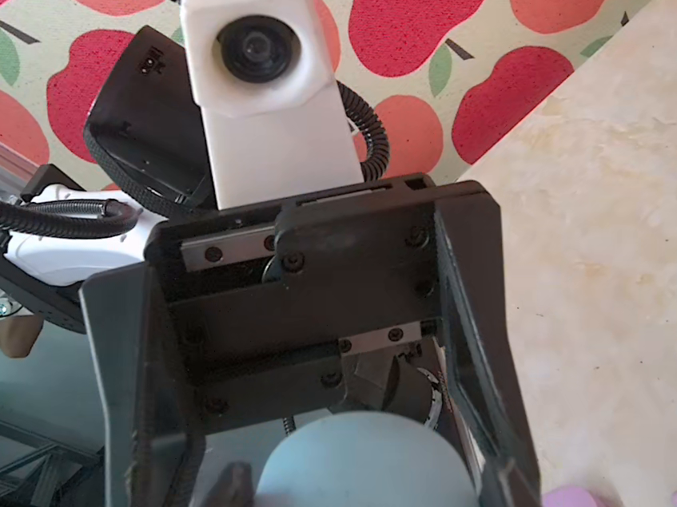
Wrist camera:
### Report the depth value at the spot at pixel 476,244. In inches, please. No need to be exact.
6 inches

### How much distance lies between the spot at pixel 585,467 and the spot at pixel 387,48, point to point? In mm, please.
474 millimetres

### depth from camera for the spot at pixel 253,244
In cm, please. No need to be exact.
16 centimetres

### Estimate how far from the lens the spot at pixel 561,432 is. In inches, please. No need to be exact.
17 inches

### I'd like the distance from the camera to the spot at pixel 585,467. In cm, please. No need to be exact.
42 centimetres

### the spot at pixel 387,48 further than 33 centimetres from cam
yes

